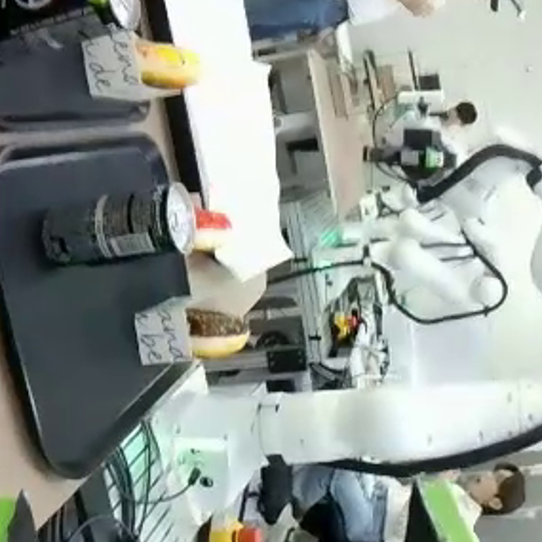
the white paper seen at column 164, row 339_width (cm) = 5.2
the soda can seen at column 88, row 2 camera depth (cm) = 42.2
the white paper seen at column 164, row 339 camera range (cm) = 65.4
